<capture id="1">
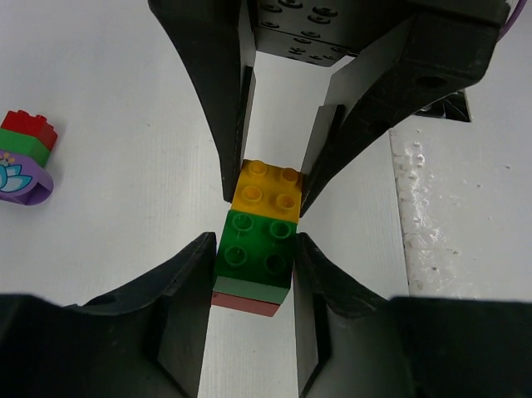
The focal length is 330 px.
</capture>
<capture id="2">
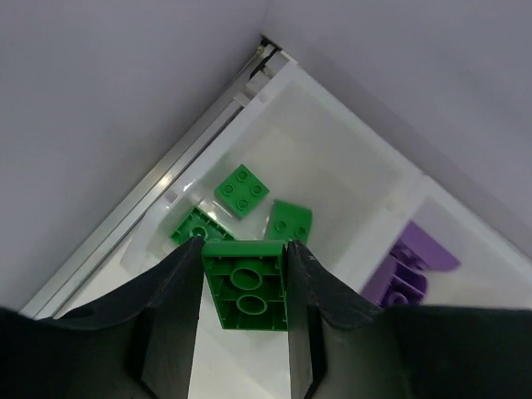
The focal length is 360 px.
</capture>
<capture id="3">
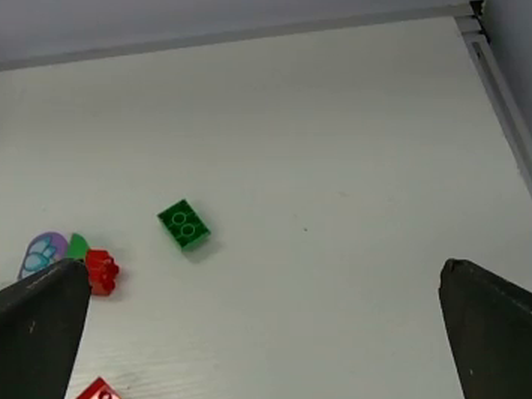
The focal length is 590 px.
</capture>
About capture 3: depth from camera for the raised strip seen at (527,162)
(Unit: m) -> 0.606 m
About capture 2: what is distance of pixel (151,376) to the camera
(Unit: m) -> 0.075 m
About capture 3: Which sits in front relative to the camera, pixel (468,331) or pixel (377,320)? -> pixel (468,331)
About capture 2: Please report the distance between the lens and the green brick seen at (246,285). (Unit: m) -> 0.140 m
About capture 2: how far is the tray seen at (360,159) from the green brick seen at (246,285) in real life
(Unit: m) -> 0.170 m
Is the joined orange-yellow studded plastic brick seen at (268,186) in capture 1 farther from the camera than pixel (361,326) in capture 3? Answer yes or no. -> no
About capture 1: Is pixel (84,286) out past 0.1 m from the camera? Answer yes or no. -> yes
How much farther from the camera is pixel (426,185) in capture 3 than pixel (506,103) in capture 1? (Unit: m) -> 0.116 m
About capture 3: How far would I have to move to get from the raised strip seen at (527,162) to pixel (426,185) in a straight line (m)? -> 0.117 m
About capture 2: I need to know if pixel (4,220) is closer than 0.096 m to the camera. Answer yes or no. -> no
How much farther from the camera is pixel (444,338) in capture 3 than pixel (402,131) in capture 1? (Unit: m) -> 0.083 m
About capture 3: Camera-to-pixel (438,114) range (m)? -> 0.630 m
